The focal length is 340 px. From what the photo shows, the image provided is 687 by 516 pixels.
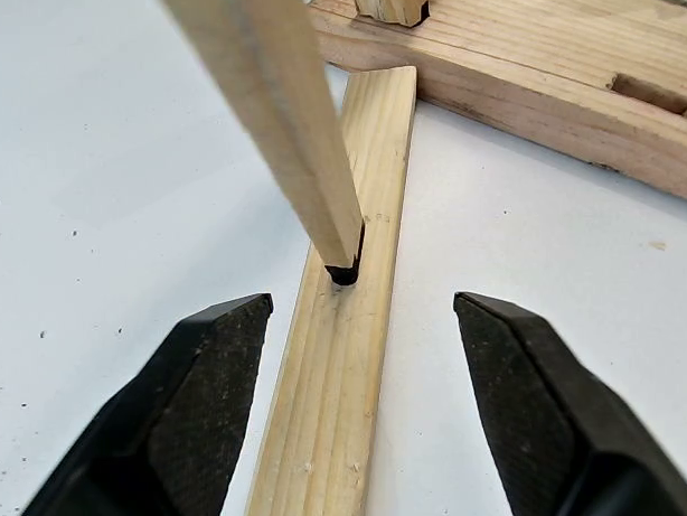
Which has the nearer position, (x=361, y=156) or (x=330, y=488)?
(x=330, y=488)

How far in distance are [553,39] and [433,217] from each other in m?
0.107

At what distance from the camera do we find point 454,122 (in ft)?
0.620

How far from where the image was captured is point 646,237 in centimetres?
14.6

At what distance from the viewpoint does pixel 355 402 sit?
112mm

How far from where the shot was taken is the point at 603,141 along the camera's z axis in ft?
0.500

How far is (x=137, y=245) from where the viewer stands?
0.178m

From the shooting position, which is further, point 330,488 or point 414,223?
point 414,223

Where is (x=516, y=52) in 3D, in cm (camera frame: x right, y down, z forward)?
(8.4, -9.9, 16.9)

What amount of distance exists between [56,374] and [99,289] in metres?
0.041

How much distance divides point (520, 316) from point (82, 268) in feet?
0.650

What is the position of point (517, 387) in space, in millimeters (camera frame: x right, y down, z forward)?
(34, 25, 63)

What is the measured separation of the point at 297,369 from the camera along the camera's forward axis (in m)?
0.119

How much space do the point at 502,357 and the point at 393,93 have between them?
151 millimetres

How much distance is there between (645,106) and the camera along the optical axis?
0.144 metres

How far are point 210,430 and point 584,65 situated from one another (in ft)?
0.682

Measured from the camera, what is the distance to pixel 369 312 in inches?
4.94

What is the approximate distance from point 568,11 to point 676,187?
10.8cm

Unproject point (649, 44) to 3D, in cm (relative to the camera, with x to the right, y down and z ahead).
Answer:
(14.9, -10.4, 16.4)

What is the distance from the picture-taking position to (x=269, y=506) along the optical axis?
0.101 m

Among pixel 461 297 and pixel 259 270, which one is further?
pixel 259 270
